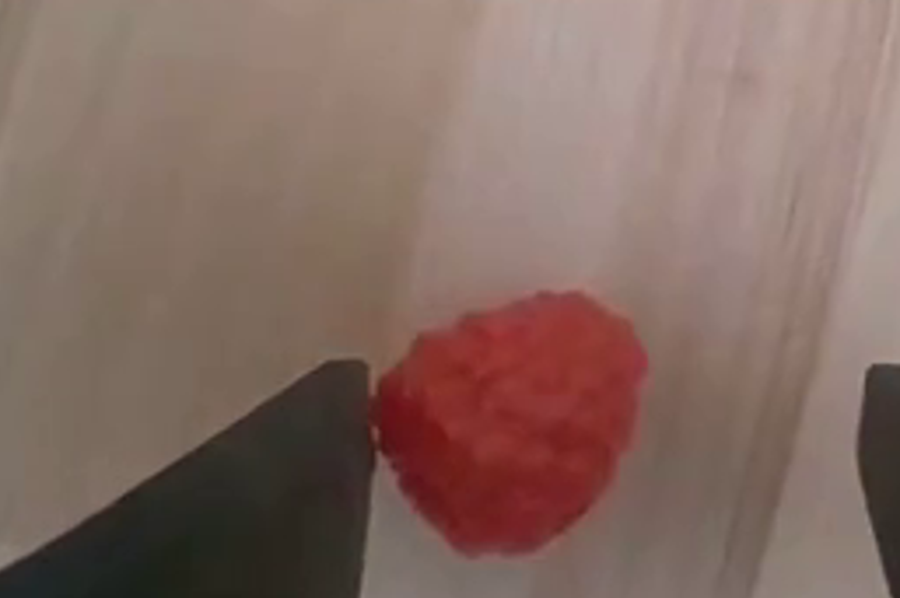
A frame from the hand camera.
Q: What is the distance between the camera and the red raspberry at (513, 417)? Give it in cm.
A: about 10.8cm
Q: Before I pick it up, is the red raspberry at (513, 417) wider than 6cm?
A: nope
